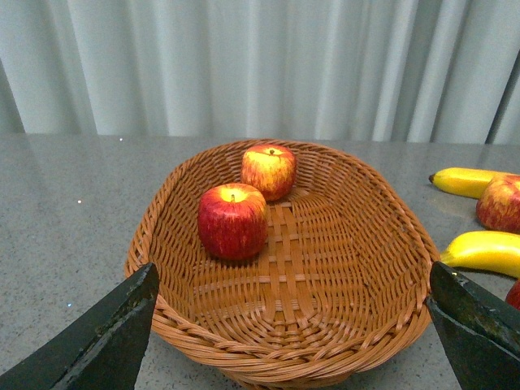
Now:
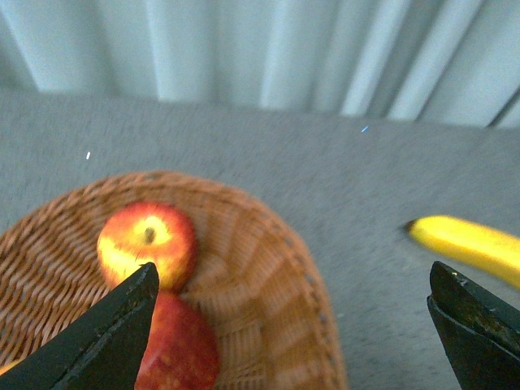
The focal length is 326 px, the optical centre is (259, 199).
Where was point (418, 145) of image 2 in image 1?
[432, 154]
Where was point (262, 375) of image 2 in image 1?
[346, 231]
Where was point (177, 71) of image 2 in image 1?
[259, 118]
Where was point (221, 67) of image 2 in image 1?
[286, 117]
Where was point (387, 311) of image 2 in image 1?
[426, 218]
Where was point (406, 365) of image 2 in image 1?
[445, 238]
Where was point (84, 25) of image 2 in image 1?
[204, 96]
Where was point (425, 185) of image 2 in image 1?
[441, 170]
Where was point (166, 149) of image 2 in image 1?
hidden
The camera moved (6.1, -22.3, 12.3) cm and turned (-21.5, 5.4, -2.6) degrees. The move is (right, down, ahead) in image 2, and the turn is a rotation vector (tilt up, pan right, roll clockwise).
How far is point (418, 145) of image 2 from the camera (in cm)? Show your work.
Same point in image 1: (432, 154)
Lens distortion: small
Without the rotation = (432, 154) rotated by (21.5, -5.4, 2.6) degrees = (418, 30)
Disparity in y = 30 - 145 = -115 px
Pixels from centre = 30 - 199 = -169 px
Depth = (focal length * move down - pixels from centre * move ahead) / disparity = (326 * (-22.3) - (-169) * 12.3) / (-115) = (-7269.8 - (-2078.7)) / (-115) = -5191.1 / (-115) = 45.1 cm
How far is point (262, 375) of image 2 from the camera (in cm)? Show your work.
Same point in image 1: (346, 231)
Lens distortion: small
Without the rotation = (346, 231) rotated by (21.5, -5.4, 2.6) degrees = (317, 110)
Disparity in y = 110 - 375 = -265 px
Pixels from centre = 110 - 199 = -89 px
Depth = (focal length * move down - pixels from centre * move ahead) / disparity = (326 * (-22.3) - (-89) * 12.3) / (-265) = (-7269.8 - (-1094.7)) / (-265) = -6175.1 / (-265) = 23.3 cm
